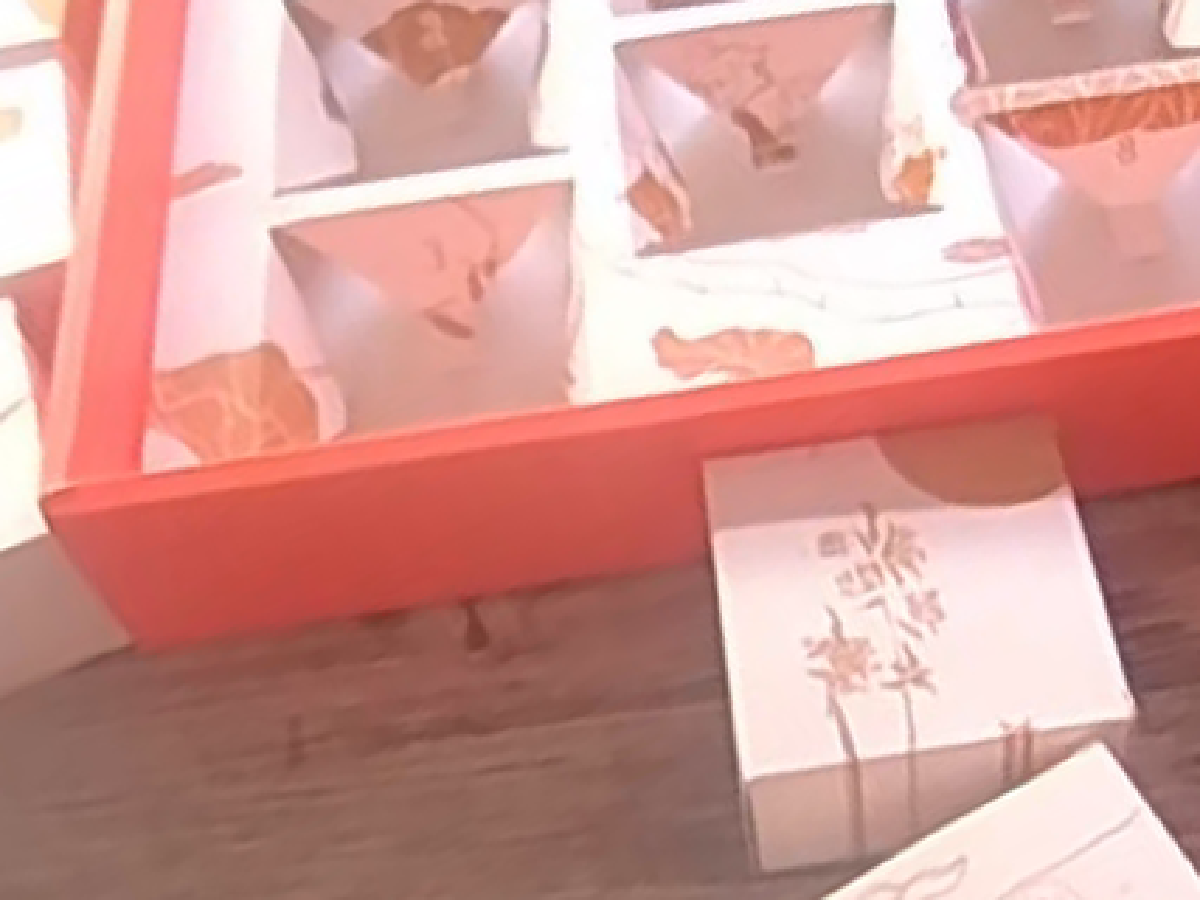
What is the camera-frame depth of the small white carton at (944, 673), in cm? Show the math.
Edge pixels: (847, 440), (909, 842)
Actual size parallel to the image plane ≈ 9.8 cm
Size in the image = √((909 - 847)² + (842 - 440)²) = 407 px
Focal length ≈ 1900 px
Depth = focal length · actual size / size in the image = 1900 · 9.8 / 407 = 45.7 cm
